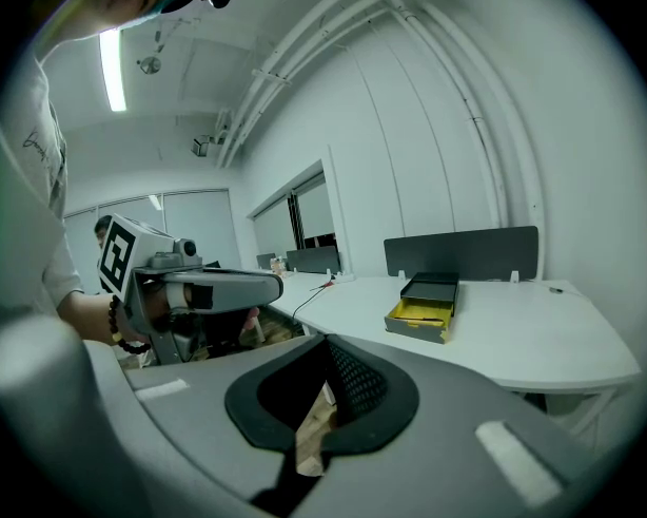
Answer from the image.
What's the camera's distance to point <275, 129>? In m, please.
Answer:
1.678 meters.
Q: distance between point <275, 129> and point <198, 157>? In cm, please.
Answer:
181.7 centimeters.
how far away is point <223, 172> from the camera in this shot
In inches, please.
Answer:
100.5 inches.
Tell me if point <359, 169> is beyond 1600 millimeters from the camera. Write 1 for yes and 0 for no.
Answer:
0
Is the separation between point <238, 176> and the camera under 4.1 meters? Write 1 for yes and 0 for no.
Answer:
1
